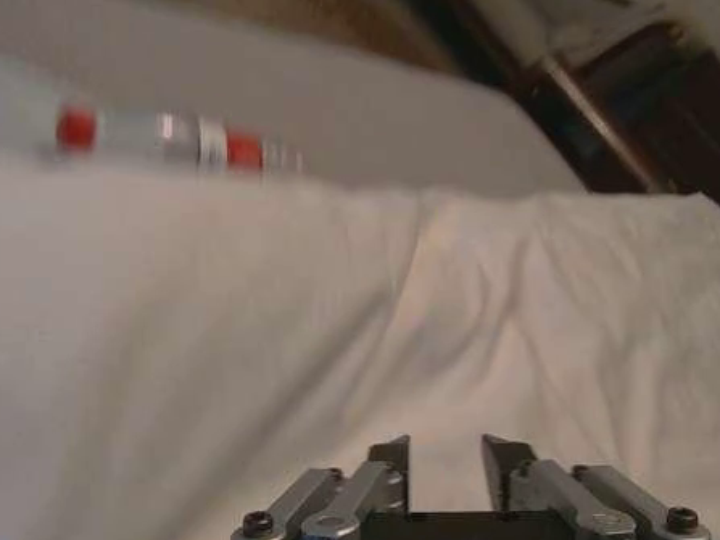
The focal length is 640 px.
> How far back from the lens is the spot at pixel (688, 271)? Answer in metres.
0.841 metres.
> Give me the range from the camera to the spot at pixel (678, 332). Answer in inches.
24.2 inches.
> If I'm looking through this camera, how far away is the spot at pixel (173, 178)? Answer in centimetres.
26.5 centimetres.
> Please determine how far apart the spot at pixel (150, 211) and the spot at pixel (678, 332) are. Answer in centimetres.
55.5 centimetres.
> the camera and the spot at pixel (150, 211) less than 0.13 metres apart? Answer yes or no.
No.
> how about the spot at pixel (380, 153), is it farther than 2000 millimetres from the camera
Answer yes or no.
No.
